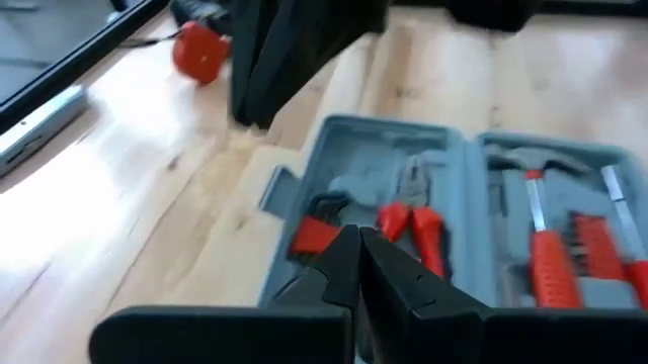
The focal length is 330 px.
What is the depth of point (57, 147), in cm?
35.0
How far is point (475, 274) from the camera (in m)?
0.199
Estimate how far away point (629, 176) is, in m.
0.245
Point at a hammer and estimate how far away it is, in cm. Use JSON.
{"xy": [557, 293], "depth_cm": 18.5}
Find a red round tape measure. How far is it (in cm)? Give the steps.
Location: (200, 50)
Edge pixels: (187, 76), (210, 30)
Size in pixels = √((210 − 187)² + (76 − 30)²) = 51 px
Actual size ≈ 5.8 cm
Distance = focal length × actual size / size in pixels = 330 × 5.8 / 51 = 37.5 cm
